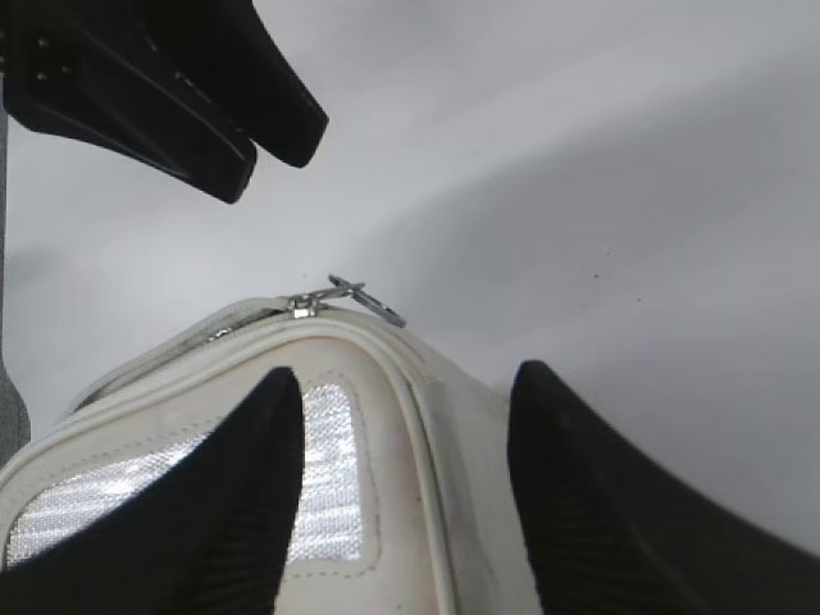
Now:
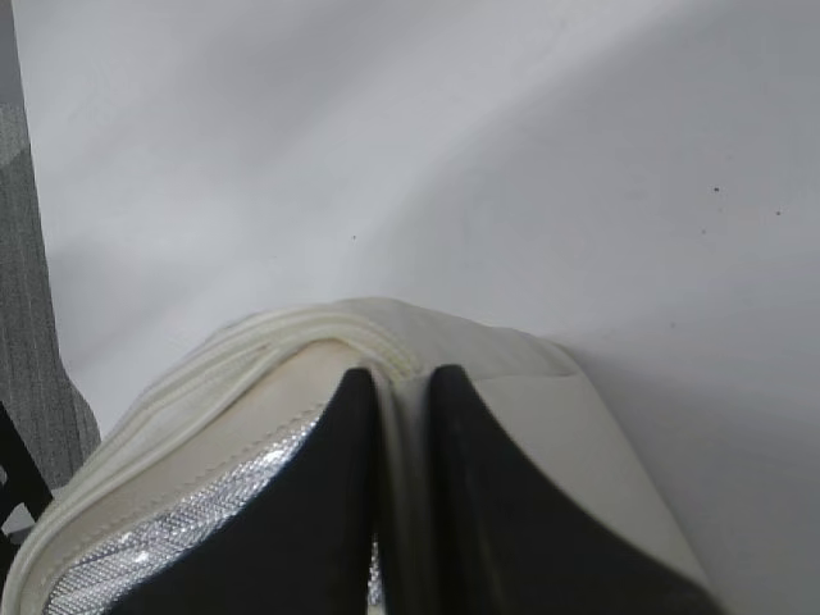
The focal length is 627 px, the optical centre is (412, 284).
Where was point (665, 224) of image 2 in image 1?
[572, 300]
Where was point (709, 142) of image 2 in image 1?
[611, 242]
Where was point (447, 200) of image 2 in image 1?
[404, 256]
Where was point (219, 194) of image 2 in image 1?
[201, 221]
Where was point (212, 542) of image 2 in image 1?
on the gripper
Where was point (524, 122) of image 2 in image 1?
[475, 204]
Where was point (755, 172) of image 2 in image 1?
[642, 270]
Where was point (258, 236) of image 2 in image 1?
[231, 262]
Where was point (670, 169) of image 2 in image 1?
[581, 258]
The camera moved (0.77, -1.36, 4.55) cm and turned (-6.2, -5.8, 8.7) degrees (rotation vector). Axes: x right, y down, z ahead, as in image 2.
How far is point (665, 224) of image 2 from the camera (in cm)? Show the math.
Same point in image 1: (572, 300)
Lens distortion: small
Without the rotation = (572, 300) rotated by (6.2, 5.8, -8.7) degrees = (638, 201)
Parallax in x = 638 - 665 = -27 px
Pixels from centre = 638 - 412 = 226 px
Depth = (focal length * move right - pixels from centre * move ahead) / parallax = (627 * 0.77 - 226 * 4.55) / (-27) = (482.79 - 1028.3) / (-27) = -545.51 / (-27) = 20.2 cm
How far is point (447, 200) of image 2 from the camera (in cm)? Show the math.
Same point in image 1: (404, 256)
Lens distortion: small
Without the rotation = (404, 256) rotated by (6.2, 5.8, -8.7) degrees = (458, 184)
Parallax in y = 184 - 200 = -16 px
Pixels from centre = 184 - 284 = -100 px
Depth = (focal length * move down - pixels from centre * move ahead) / parallax = (627 * (-1.36) - (-100) * 4.55) / (-16) = (-852.72 - (-455)) / (-16) = -397.72 / (-16) = 24.9 cm
